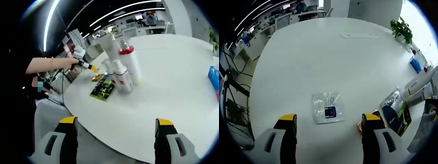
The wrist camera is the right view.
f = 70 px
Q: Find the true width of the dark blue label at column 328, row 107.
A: 2.3 cm
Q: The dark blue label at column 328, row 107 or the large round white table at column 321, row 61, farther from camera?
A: The large round white table
